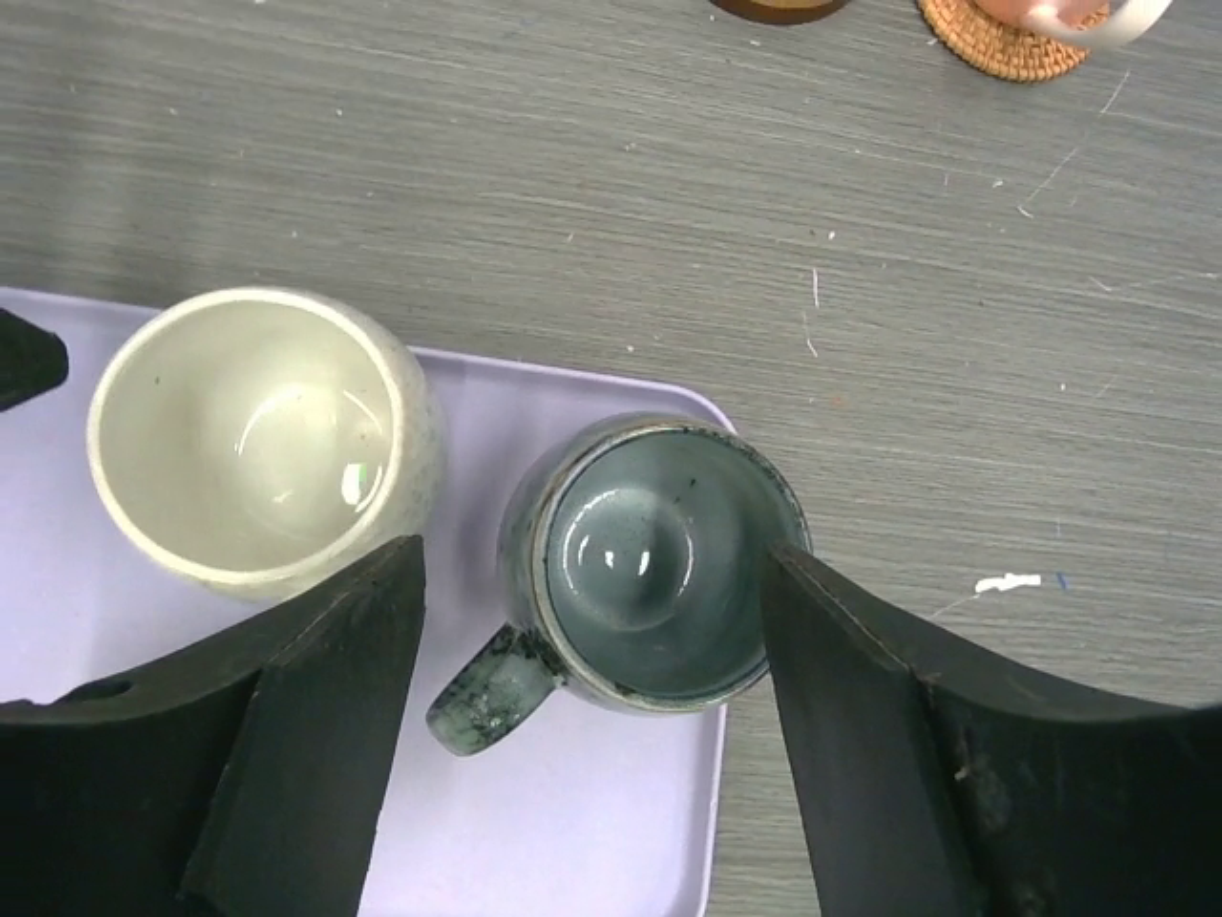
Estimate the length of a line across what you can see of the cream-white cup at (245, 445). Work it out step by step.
Real span ≈ 8.6 cm
Edges: (109, 512), (416, 361)
Span in the image = √((416 − 109)² + (512 − 361)²) = 342 px
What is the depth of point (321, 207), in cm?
28.9
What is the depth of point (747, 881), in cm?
28.8
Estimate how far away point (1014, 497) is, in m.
0.321
